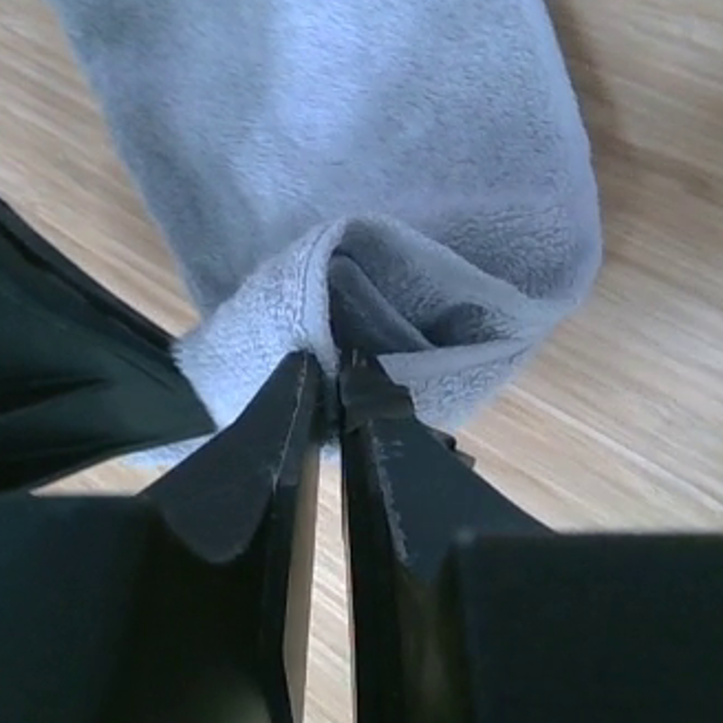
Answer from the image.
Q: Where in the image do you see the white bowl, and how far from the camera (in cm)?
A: I can't see the white bowl here.
